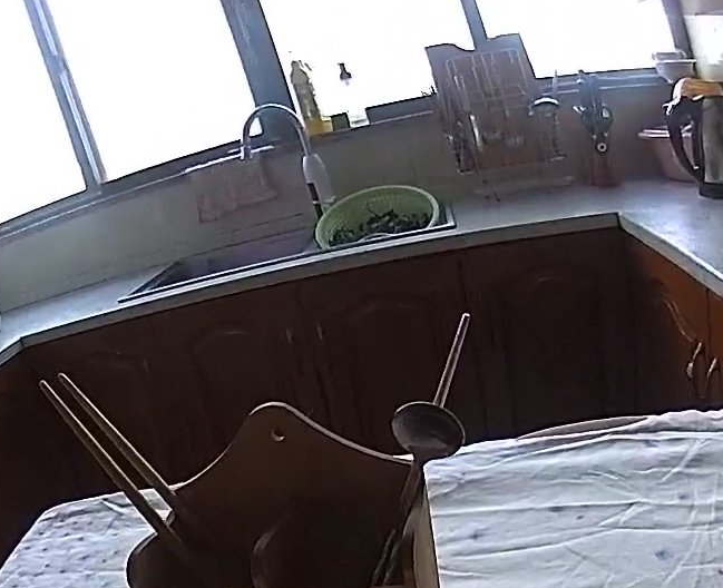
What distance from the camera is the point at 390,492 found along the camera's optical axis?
0.339 meters

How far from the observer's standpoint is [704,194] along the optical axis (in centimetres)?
139.0

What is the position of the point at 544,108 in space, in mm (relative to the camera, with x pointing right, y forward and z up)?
(475, 1685, 491)

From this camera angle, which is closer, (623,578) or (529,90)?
(623,578)

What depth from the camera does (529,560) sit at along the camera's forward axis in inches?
17.98

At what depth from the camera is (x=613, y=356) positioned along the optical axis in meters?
1.427

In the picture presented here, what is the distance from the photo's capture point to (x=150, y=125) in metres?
2.180

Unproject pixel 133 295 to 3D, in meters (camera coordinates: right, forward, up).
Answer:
(-0.559, 1.642, 0.007)

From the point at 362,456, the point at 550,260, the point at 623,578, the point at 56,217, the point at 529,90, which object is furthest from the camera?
the point at 56,217

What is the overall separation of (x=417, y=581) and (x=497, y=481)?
296mm

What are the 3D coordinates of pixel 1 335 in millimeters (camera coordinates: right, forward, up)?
(-959, 1675, -77)

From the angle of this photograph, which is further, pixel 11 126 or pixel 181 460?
pixel 11 126

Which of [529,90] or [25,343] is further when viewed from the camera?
[529,90]

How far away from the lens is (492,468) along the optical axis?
58.5 cm

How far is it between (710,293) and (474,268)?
22.66 inches

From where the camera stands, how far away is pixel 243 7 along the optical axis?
2.042 metres

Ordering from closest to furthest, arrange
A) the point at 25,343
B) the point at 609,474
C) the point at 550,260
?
the point at 609,474 → the point at 550,260 → the point at 25,343

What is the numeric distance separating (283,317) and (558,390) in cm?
62.3

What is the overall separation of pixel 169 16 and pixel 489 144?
1111 millimetres

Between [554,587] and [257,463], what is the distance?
0.226 metres

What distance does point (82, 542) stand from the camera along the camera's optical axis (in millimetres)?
598

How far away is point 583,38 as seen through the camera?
1.961 meters

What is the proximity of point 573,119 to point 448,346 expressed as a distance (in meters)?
0.719
